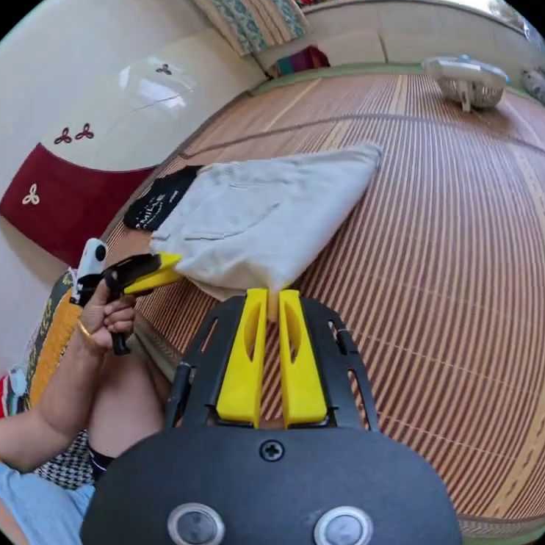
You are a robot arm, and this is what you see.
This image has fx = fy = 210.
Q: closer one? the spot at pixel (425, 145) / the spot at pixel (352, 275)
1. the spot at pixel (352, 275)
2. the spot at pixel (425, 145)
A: 1
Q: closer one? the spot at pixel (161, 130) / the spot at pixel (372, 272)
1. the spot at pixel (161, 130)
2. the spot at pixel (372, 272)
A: 2
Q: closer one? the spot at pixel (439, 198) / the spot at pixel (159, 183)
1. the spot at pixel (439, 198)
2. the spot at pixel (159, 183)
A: 1
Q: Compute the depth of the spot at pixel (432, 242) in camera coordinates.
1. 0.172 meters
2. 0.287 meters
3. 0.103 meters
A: 2
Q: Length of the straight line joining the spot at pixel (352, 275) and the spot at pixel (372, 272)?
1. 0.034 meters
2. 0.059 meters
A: 1
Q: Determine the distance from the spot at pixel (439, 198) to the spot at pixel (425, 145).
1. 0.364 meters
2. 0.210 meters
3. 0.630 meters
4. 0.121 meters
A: 2
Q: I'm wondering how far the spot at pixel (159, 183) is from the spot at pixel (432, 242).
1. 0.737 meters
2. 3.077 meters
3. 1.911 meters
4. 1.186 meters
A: 4
